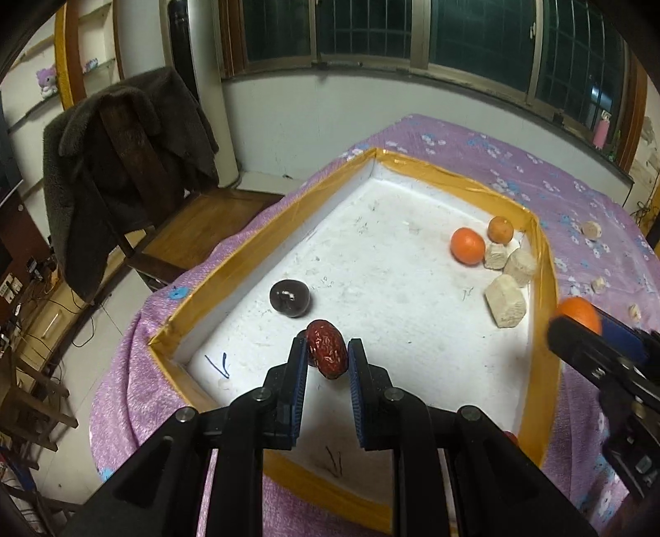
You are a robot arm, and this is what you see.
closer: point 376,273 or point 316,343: point 316,343
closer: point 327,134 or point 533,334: point 533,334
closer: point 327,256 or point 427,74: point 327,256
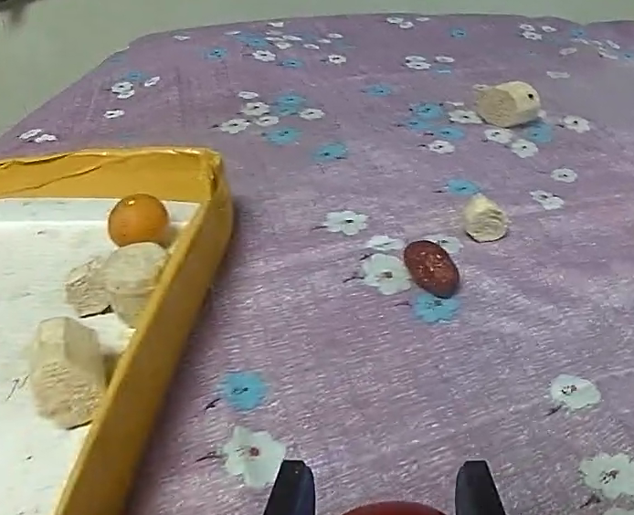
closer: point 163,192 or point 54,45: point 163,192
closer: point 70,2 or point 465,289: point 465,289
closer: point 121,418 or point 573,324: point 121,418
